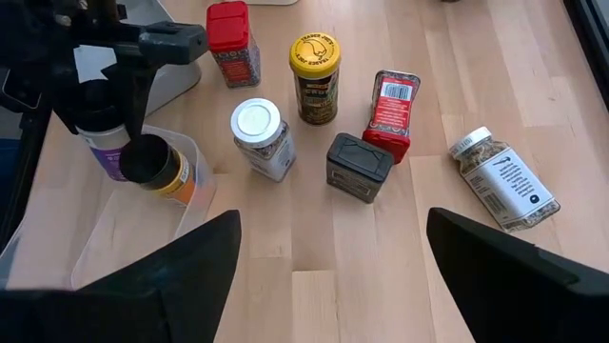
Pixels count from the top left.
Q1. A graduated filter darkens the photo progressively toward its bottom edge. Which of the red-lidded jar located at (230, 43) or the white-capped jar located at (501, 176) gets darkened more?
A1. the white-capped jar

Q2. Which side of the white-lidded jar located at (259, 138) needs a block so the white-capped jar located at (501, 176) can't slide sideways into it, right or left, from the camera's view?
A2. right

